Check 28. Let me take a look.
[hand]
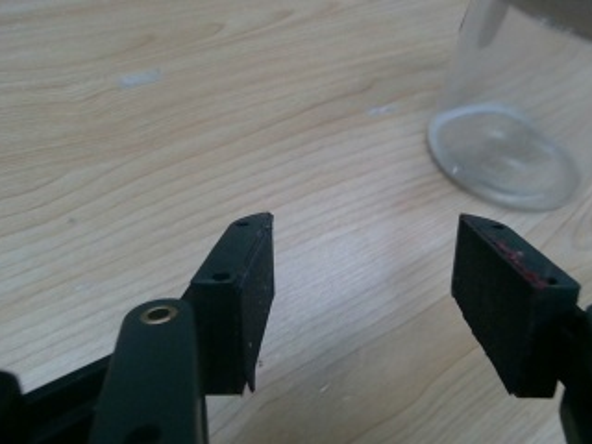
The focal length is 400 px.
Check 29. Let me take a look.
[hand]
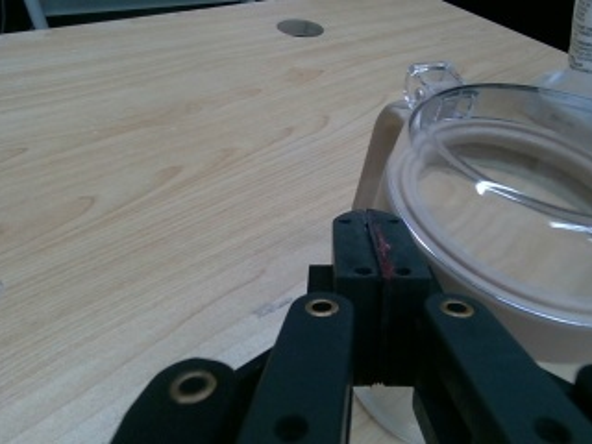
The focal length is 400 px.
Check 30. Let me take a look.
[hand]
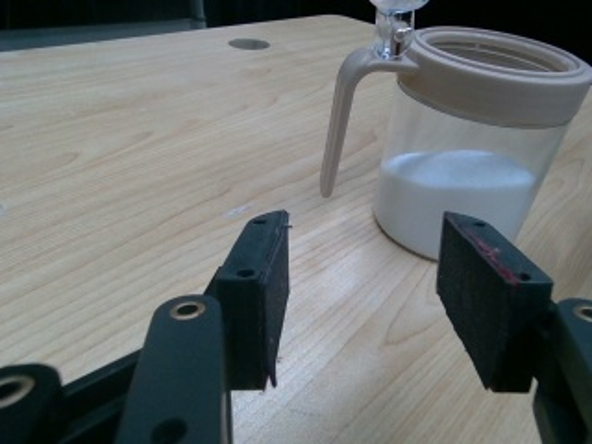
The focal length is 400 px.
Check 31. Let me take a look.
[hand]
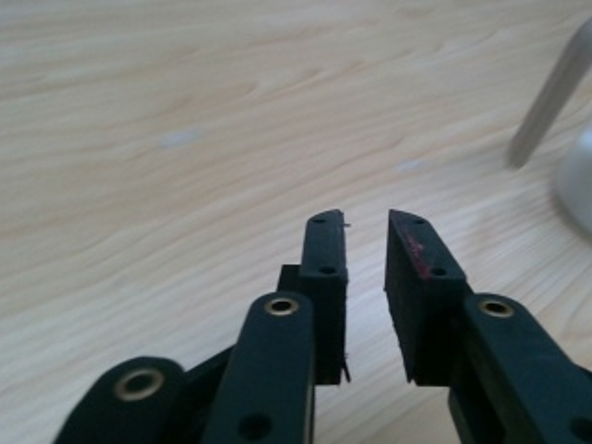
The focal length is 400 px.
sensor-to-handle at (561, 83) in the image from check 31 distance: 5.9 in
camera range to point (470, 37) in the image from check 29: 17.5 in
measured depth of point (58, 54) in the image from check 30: 16.2 in
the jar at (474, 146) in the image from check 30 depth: 6.2 in
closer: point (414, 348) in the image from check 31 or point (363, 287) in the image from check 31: Point (414, 348) in the image from check 31
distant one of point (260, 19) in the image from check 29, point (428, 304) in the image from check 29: Point (260, 19) in the image from check 29
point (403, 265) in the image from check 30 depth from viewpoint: 7.6 in
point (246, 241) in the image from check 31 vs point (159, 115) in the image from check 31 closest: Point (246, 241) in the image from check 31
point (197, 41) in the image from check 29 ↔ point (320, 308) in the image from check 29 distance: 14.3 in
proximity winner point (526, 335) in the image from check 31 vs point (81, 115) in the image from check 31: Point (526, 335) in the image from check 31
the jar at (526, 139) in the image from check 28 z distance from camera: 6.0 in
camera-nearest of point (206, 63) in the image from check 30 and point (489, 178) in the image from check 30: Point (489, 178) in the image from check 30
